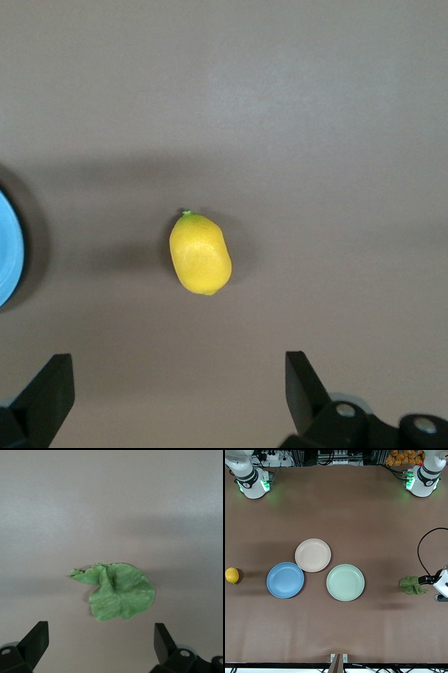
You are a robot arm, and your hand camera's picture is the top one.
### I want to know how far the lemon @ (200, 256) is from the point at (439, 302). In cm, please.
29.9 cm.

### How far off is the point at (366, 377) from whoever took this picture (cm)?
46.2 cm.

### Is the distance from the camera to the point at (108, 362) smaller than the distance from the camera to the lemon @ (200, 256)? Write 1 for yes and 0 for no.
0

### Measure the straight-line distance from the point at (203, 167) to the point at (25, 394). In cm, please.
30.7 cm.

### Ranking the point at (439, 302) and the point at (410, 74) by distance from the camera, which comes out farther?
The point at (439, 302).

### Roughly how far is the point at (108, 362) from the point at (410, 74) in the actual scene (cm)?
47.4 cm.

